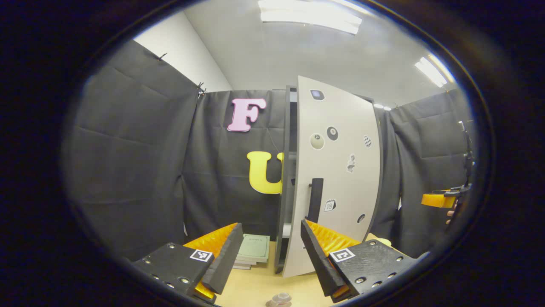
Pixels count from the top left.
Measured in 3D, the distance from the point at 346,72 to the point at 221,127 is 2.7 metres.
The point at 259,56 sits 2.0 metres from the camera.
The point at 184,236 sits 0.8 metres from the camera.
